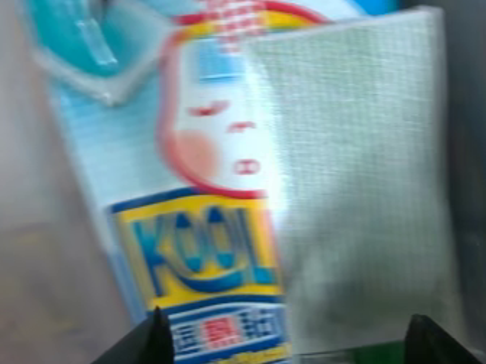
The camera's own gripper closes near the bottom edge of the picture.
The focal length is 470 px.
Centering the tool tip on the blue box seen at x=198, y=262 calls for a sideways translation of 0.03 meters left.
The white packet seen at x=357, y=168 appears at a camera distance of 0.12 meters.
Looking through the camera, the blue box seen at x=198, y=262 is about 0.15 meters away.
The sideways correction needed to align the end effector with the white packet seen at x=357, y=168 is 0.02 meters right.
